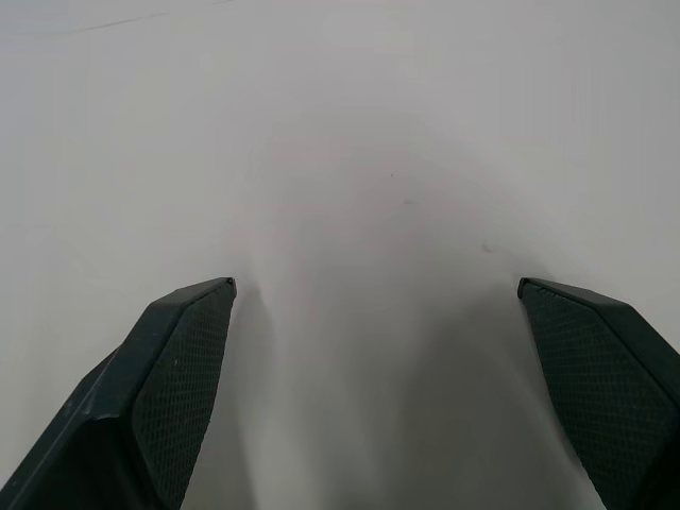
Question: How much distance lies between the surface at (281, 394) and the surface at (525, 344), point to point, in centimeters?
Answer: about 5.7 cm

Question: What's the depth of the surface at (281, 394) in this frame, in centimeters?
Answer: about 9.4 cm

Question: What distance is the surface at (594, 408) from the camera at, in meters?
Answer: about 0.070 m

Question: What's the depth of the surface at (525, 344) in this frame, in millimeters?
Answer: about 96 mm

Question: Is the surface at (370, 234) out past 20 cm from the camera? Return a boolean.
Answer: false

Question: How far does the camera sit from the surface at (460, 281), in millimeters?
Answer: about 106 mm

